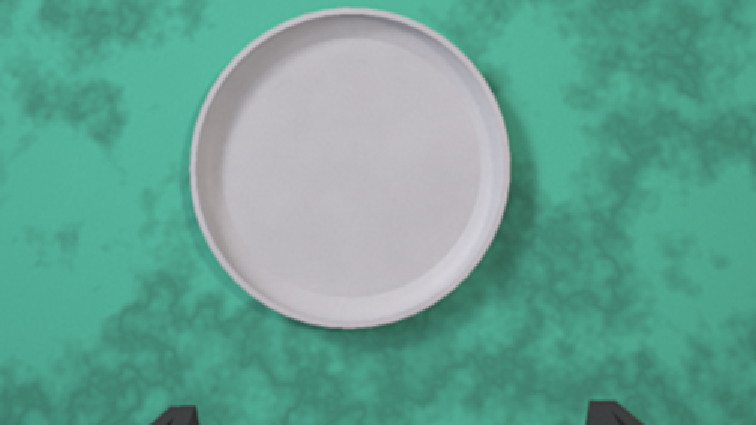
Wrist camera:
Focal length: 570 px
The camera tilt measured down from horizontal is 87 deg.
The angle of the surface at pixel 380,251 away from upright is 90 deg.
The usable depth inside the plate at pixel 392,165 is 0.8 cm.
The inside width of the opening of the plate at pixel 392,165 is 13.5 cm.
